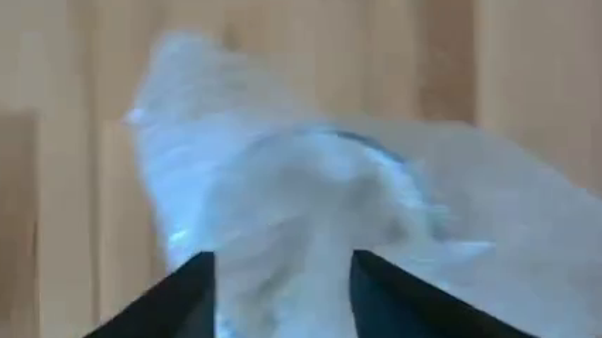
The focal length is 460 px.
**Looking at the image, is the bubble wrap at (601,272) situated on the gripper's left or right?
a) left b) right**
b

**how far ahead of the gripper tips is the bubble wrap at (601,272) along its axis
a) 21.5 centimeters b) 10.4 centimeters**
b

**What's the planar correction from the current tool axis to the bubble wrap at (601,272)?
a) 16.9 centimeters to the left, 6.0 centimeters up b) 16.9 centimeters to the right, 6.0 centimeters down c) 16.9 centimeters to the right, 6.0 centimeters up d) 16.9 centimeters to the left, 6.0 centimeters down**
b

